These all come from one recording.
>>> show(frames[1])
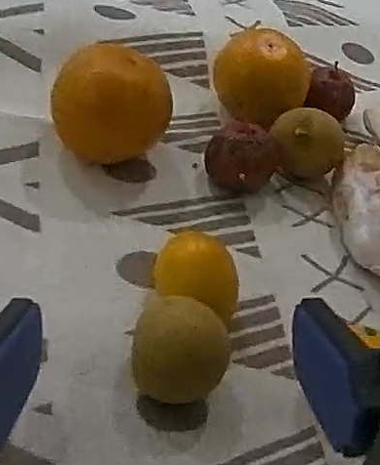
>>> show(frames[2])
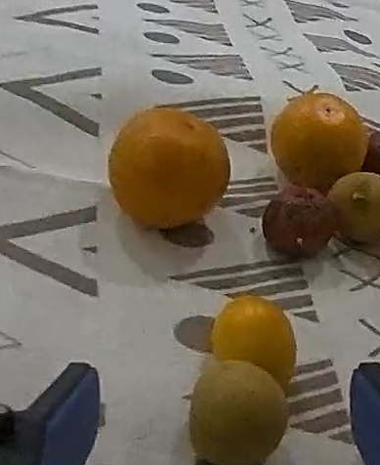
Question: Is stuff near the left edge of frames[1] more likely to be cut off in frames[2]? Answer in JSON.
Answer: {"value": "no"}

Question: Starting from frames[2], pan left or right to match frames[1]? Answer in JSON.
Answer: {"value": "right"}

